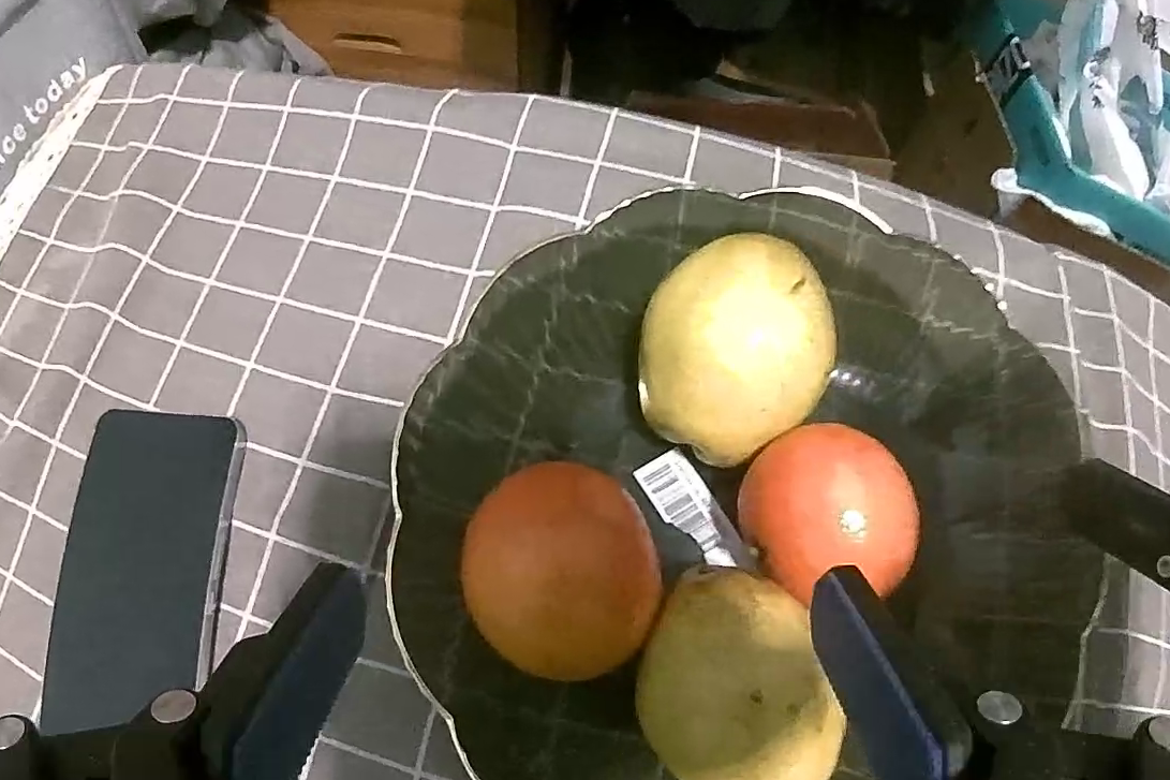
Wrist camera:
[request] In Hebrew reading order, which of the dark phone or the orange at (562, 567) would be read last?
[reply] the dark phone
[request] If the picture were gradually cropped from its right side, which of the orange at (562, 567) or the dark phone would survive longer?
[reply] the dark phone
